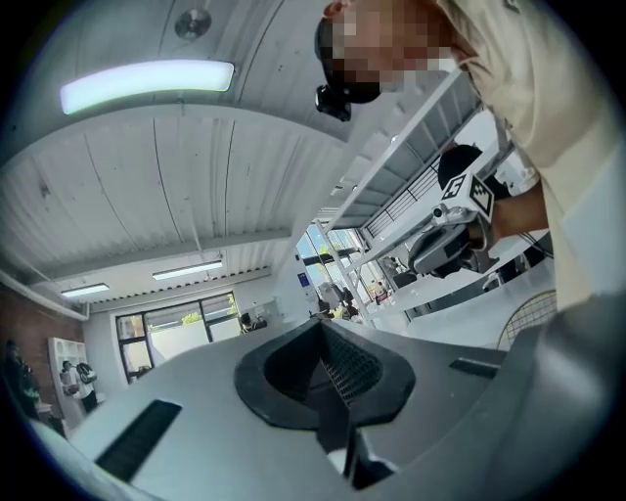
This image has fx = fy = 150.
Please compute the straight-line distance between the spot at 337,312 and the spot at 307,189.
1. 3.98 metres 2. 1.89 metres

1.

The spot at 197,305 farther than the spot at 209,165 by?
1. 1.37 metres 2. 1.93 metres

2.

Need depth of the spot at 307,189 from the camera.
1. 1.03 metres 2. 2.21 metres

2.

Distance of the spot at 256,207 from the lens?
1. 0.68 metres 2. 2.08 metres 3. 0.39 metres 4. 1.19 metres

2.

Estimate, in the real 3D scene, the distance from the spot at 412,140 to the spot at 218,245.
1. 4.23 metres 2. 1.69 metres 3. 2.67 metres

3.

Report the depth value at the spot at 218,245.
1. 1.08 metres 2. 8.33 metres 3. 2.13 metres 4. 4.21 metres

3.

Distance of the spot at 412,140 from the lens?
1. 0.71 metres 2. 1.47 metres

1.

